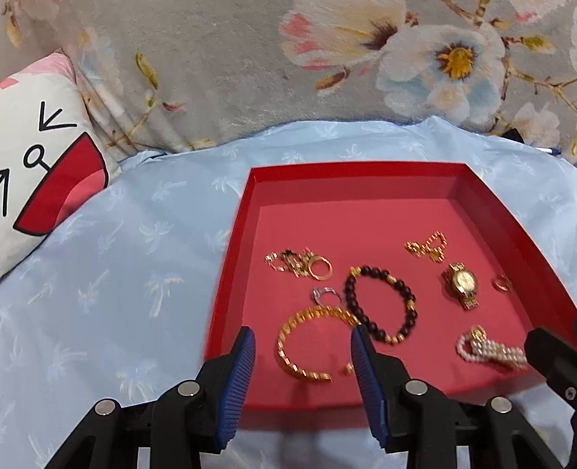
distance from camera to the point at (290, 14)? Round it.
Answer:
I'd say 32 centimeters.
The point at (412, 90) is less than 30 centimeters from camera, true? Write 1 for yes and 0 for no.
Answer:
0
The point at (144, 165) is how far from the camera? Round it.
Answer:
It's roughly 44 centimeters from the lens.
